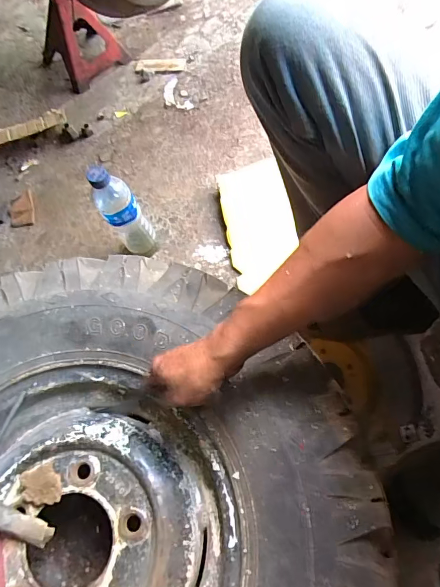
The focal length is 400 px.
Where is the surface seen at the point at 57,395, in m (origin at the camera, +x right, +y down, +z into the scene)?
(-0.232, 0.148, 0.592)

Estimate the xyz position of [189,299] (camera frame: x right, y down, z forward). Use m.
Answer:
(-0.040, 0.010, 0.561)

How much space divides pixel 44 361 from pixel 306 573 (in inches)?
16.54

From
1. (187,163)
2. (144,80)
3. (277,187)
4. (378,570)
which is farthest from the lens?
(144,80)

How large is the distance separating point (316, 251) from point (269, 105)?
155mm

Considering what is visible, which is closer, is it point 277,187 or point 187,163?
point 277,187

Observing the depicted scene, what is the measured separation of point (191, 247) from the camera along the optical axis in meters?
0.834

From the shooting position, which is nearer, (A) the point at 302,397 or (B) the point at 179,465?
(A) the point at 302,397

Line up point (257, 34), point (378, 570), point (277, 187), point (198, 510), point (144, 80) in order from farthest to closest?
point (144, 80), point (277, 187), point (198, 510), point (378, 570), point (257, 34)

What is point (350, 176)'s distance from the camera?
1.382 feet

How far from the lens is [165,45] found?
1061mm

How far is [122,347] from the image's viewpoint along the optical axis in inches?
21.69

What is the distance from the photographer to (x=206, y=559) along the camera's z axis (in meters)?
0.491

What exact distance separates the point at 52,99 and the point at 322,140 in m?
0.886

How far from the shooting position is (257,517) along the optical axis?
44.3 centimetres

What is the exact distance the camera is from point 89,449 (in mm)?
541

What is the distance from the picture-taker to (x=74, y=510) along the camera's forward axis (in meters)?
0.654

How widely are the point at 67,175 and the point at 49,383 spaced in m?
0.551

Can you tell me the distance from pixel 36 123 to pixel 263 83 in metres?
0.763

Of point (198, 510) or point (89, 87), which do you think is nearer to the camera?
point (198, 510)

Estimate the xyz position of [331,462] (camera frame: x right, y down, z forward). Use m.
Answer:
(0.130, 0.197, 0.449)

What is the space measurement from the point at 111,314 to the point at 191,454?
0.219 metres

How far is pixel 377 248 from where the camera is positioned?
0.350m
